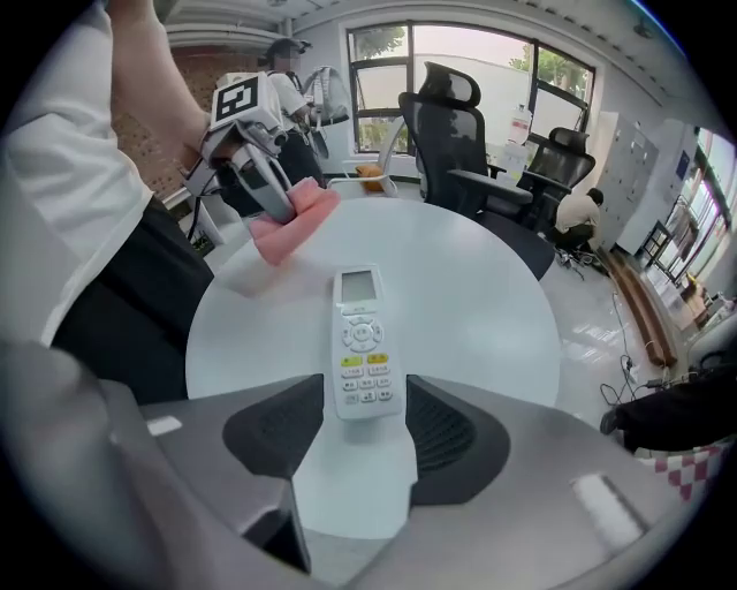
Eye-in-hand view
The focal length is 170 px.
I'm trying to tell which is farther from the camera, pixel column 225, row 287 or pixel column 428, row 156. pixel column 428, row 156
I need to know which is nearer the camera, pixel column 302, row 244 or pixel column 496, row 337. pixel column 496, row 337
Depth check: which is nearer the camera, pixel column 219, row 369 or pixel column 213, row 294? pixel column 219, row 369
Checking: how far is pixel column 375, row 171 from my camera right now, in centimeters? 91.0 centimetres
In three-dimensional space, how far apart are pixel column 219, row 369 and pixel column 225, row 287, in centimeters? 13.0 centimetres
